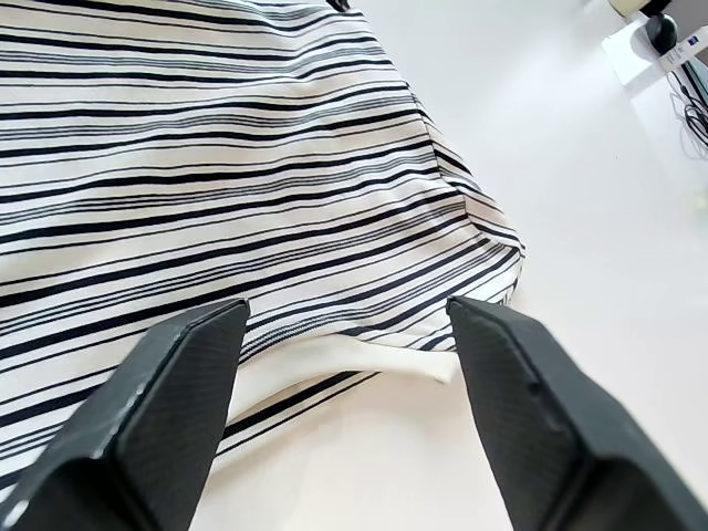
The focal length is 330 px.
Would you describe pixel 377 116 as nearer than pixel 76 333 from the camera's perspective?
No

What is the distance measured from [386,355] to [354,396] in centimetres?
2.4

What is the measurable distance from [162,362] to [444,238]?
0.597 feet

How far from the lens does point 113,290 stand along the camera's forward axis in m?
0.131

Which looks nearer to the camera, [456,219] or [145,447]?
[145,447]

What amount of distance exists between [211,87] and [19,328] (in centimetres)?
14.6

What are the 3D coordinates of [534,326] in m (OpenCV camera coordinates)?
(0.039, 0.009, 0.072)

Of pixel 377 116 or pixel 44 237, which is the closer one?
pixel 44 237

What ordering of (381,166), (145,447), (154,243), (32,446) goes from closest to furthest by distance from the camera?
1. (145,447)
2. (32,446)
3. (154,243)
4. (381,166)

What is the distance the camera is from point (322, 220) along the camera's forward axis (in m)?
0.182

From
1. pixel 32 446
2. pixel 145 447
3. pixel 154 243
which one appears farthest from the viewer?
pixel 154 243

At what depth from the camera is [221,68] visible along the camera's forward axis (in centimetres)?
19.2

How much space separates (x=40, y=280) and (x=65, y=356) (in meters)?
0.031

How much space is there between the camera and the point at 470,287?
0.679 ft

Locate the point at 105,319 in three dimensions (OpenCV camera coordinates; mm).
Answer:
(-92, 13, 126)

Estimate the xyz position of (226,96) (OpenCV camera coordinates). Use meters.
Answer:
(-0.068, -0.102, 0.182)

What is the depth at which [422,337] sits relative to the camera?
17.7 centimetres

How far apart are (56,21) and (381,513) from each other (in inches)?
10.97

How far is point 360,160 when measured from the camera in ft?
0.680

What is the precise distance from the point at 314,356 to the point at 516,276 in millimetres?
155

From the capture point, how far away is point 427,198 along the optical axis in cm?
21.4

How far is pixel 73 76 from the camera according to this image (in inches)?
6.14

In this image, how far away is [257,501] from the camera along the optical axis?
0.124 m
